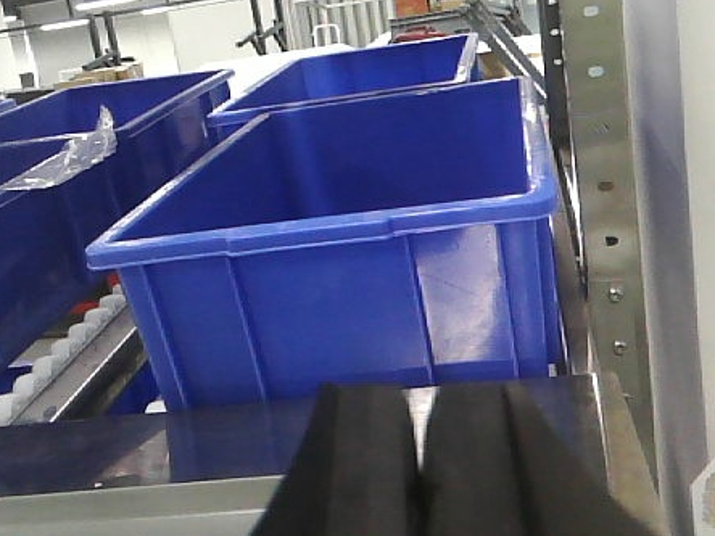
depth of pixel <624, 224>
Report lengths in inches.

27.6 inches from the camera.

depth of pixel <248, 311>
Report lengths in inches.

24.9 inches from the camera.

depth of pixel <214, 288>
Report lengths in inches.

24.7 inches from the camera.

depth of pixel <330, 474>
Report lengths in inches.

3.6 inches from the camera.

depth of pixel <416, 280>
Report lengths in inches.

23.5 inches from the camera.

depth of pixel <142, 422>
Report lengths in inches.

25.6 inches from the camera.

